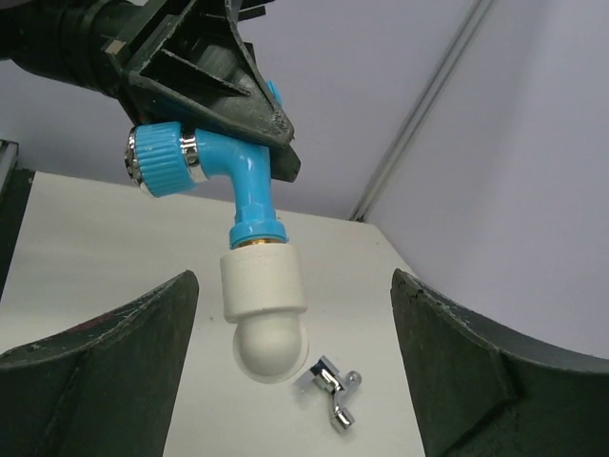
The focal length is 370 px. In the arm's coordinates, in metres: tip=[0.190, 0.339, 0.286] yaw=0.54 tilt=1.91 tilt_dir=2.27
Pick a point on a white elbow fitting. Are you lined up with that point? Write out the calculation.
White elbow fitting: pixel (263, 292)
Spot straight below the gripper: (284, 300)
Offset right in the picture ≈ -0.009 m
Offset up in the picture ≈ 0.002 m
Picture right, in the arm's axes = (cos(yaw), sin(yaw)) = (cos(0.54), sin(0.54)) = (0.858, 0.514)
Picture up, in the arm's axes = (-sin(yaw), cos(yaw)) = (-0.514, 0.858)
Move = offset right × picture right + offset up × picture up = -0.009 × (0.858, 0.514) + 0.002 × (-0.514, 0.858) = (-0.009, -0.003) m
Target = tip + move = (0.190, 0.339) + (-0.009, -0.003) = (0.181, 0.336) m
Distance to move = √((-0.009)² + (-0.003)²) = 0.009 m
Lined up (within 0.02 m)? 0.009 < 0.02, so yes
